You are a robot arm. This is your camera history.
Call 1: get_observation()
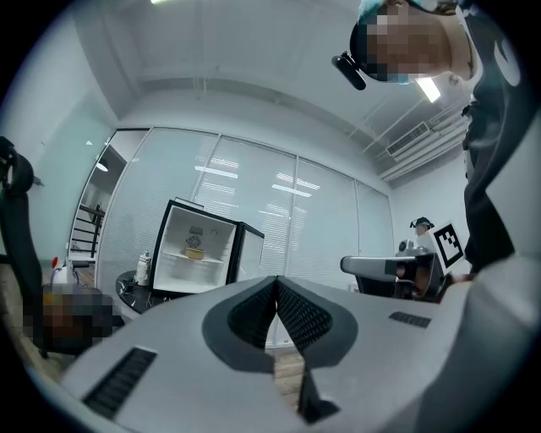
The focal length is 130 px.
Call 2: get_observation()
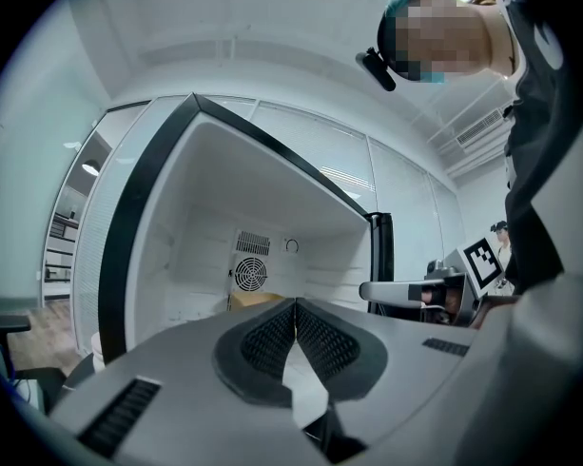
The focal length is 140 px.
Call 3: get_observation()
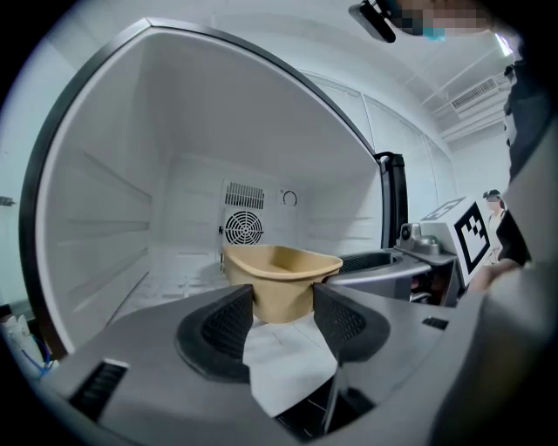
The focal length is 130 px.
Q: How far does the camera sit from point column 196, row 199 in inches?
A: 8.8
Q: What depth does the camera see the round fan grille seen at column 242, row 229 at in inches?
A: 10.5
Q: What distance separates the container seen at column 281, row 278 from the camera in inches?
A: 3.5
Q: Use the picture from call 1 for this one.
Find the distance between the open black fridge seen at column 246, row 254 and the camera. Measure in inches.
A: 31.6
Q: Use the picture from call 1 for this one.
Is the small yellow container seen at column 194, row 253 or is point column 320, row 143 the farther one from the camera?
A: point column 320, row 143
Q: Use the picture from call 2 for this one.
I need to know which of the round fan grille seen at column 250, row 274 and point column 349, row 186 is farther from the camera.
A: point column 349, row 186
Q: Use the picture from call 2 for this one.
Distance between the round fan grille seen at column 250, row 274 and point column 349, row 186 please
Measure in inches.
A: 37.4
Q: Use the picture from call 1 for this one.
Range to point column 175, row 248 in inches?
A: 26.8
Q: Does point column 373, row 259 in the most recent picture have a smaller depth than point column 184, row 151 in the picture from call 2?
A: no
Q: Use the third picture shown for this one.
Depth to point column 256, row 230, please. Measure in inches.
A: 11.4
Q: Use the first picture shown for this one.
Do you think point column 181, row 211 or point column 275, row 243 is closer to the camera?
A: point column 181, row 211
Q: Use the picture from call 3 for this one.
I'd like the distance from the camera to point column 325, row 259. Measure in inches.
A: 5.6
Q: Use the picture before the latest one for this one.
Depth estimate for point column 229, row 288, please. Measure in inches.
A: 11.8
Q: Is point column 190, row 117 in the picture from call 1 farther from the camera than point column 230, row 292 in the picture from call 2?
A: yes
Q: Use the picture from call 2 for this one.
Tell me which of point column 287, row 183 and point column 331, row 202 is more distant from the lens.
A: point column 331, row 202
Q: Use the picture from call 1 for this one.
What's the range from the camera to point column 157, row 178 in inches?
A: 44.5
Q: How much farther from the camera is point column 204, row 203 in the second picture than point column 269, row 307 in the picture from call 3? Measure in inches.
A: 7.4
